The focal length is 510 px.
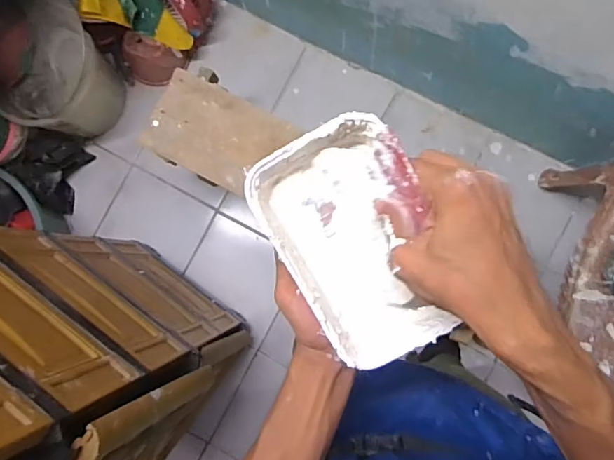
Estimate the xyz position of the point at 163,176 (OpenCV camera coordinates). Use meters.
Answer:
(-0.421, -0.157, 1.491)

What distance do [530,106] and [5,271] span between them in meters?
1.11

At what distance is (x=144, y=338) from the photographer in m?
0.85

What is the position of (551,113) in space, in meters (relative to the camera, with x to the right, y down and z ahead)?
(0.559, -0.267, 1.163)

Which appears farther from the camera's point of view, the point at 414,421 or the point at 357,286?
the point at 414,421

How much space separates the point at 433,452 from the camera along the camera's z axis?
0.47 metres

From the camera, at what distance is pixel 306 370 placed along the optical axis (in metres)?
0.42

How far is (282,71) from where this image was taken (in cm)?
142.7

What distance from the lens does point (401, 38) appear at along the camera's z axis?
4.030 feet

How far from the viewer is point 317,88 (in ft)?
4.74

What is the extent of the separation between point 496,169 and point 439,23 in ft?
1.62

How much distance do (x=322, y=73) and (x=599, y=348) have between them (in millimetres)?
966

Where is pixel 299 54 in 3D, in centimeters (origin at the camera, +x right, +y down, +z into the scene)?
(-2.1, -49.4, 143.1)

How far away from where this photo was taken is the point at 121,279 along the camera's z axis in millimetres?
1083

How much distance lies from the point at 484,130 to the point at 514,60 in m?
0.40

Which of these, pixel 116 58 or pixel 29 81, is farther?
pixel 116 58

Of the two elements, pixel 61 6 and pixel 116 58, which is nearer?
pixel 61 6

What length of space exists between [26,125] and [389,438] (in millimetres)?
1240

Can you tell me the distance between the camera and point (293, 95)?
1436 millimetres

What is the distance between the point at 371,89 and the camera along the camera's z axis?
1.46 m

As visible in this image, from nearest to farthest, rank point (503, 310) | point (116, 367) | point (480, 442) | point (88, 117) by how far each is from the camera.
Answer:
point (503, 310), point (480, 442), point (116, 367), point (88, 117)

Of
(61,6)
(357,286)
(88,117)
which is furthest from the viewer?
(88,117)

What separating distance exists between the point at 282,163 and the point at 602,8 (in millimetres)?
713
